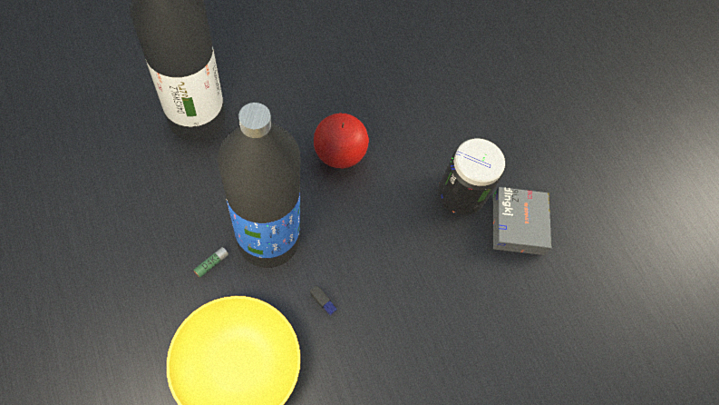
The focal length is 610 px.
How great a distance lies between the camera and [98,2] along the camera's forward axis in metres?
1.007

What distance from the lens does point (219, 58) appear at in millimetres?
981

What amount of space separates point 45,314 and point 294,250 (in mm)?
334

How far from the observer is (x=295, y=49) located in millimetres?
1003

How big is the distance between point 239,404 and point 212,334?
96 millimetres

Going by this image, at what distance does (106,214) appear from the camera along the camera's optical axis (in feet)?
2.780

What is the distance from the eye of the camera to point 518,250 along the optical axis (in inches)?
34.47

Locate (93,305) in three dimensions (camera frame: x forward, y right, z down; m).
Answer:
(0.791, -0.352, 0.136)

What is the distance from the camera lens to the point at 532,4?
109.5cm

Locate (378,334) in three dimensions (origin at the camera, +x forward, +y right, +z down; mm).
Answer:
(811, 25, 177)

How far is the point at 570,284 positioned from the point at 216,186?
530 millimetres

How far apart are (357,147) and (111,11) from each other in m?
0.495

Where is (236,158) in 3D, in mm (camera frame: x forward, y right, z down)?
(610, -125, -44)

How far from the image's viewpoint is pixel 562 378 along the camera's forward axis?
810 mm

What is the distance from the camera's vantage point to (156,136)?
0.909 m

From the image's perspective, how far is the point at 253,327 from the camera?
790 mm

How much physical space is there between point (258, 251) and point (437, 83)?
1.402 feet

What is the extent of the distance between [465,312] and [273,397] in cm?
28.3
